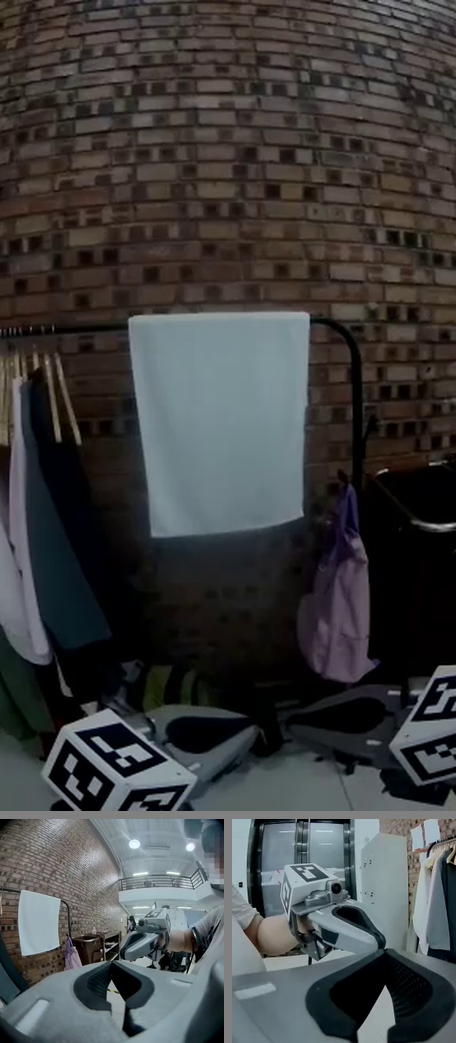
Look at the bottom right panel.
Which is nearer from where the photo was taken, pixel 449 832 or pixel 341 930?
pixel 341 930

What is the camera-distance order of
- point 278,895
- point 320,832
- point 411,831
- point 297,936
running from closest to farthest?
point 297,936 < point 411,831 < point 320,832 < point 278,895

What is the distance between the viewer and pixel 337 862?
223.6 cm

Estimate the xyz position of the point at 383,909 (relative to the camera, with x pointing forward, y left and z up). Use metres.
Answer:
(1.446, -0.472, 0.250)

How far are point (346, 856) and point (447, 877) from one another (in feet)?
7.194

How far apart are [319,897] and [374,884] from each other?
147.8 centimetres

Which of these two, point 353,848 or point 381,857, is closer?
point 381,857

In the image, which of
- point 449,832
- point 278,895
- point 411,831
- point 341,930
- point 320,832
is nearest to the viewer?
point 341,930

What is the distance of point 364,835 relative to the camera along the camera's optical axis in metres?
1.918

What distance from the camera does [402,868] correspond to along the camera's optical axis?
1.298 meters

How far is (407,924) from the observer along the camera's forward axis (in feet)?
5.169

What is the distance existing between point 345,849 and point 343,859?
0.677ft

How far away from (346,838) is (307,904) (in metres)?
2.551

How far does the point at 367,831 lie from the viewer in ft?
6.193

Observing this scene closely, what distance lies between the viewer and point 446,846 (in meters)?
0.495

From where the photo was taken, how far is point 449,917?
1.580 ft

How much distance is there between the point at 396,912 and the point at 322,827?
2.150m

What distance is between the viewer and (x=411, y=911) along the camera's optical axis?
1512 mm

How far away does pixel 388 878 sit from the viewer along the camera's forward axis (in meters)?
1.330

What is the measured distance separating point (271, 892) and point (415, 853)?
2574 millimetres

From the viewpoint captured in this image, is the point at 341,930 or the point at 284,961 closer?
the point at 341,930

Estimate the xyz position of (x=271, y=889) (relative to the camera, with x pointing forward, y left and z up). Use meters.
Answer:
(2.340, 1.444, 0.694)

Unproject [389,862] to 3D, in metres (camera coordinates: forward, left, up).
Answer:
(1.262, -0.517, 0.812)
